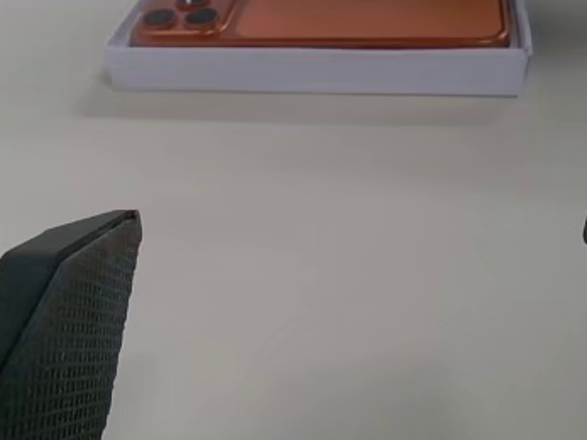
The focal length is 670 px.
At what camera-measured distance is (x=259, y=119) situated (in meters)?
0.26

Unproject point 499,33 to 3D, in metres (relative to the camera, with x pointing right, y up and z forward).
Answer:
(0.079, 0.072, 0.251)

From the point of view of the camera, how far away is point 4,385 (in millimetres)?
62

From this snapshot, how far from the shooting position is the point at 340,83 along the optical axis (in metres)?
0.27

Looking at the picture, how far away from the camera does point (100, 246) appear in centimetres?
8.8

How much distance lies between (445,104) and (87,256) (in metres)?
0.20

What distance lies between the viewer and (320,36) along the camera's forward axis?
0.861ft

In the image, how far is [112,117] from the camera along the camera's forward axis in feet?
0.89

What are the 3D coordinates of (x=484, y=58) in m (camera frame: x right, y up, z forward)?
(0.072, 0.061, 0.246)

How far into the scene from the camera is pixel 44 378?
0.227ft

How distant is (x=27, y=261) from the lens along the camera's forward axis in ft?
0.25

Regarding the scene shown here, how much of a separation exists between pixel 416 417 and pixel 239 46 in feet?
0.55

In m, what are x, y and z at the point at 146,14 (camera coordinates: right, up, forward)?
(-0.064, 0.089, 0.284)

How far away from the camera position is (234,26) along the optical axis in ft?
0.90
